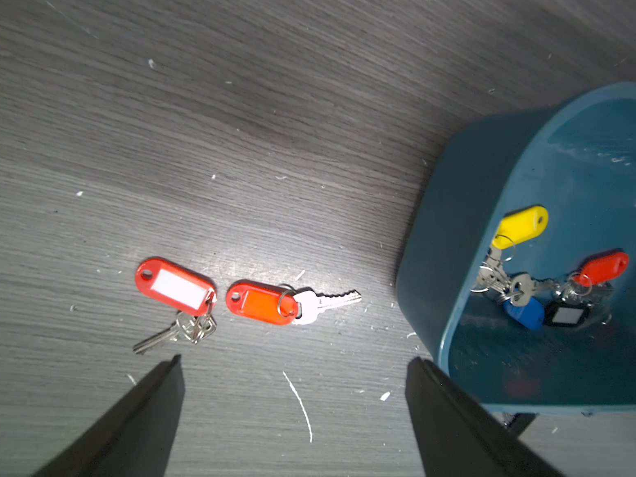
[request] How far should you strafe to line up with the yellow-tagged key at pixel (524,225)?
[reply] Around 167 millimetres to the right.
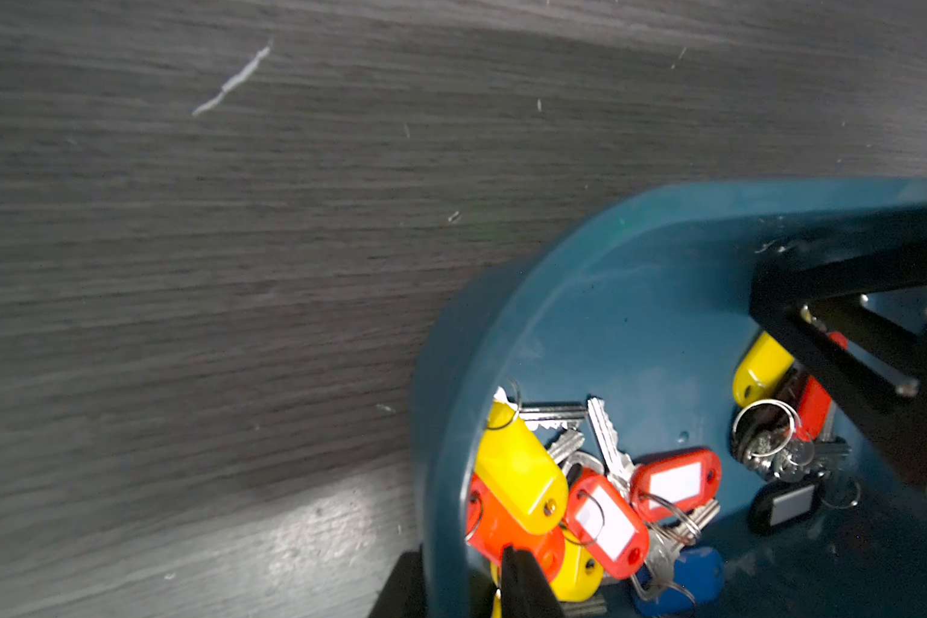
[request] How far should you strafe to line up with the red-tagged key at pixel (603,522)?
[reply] Around 49 millimetres to the right.
